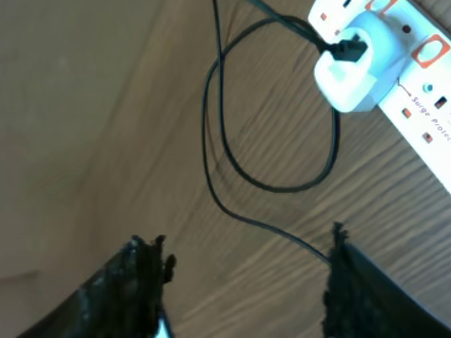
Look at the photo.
The picture puts the plug at pixel (360, 63) at a depth of 11 inches.
The breadth of the plug at pixel (360, 63) is about 3 inches.
